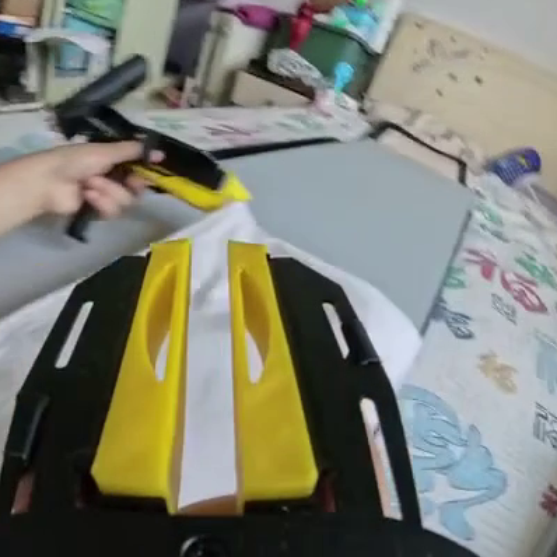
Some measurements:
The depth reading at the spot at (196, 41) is 11.7 ft.
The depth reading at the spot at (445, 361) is 2.1 ft.
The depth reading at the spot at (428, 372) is 2.0 ft.
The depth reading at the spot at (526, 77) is 7.6 ft.
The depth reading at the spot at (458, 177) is 6.5 ft.
